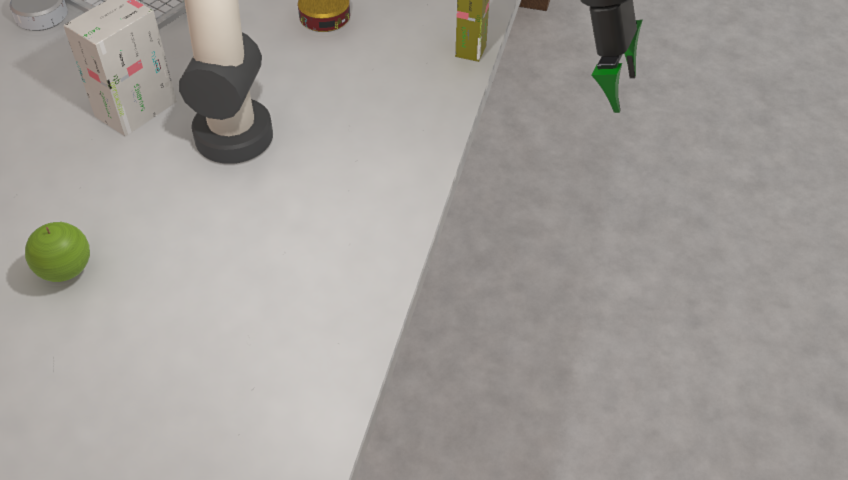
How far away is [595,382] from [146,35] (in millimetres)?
1219

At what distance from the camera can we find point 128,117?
135.0 cm

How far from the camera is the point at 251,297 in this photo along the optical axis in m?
1.172

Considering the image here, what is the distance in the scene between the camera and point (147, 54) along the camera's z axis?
1321 mm

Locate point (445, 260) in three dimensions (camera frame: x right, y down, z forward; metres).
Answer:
(0.052, 0.050, 2.267)

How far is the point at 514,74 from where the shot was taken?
2.734m

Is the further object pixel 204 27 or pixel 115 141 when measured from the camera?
pixel 115 141

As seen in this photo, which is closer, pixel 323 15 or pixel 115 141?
pixel 115 141

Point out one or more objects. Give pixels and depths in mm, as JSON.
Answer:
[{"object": "box", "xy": [121, 63], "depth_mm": 1291}]

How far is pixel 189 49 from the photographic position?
1500 mm

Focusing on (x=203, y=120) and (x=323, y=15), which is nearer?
(x=203, y=120)

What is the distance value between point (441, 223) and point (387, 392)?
0.838 m

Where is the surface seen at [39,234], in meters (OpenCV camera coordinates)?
(-0.473, -0.007, 1.147)

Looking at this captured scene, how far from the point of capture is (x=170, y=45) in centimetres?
150.7

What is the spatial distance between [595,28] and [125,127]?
0.694m

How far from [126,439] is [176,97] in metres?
0.585

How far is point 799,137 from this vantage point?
2560mm

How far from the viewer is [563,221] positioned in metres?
2.353
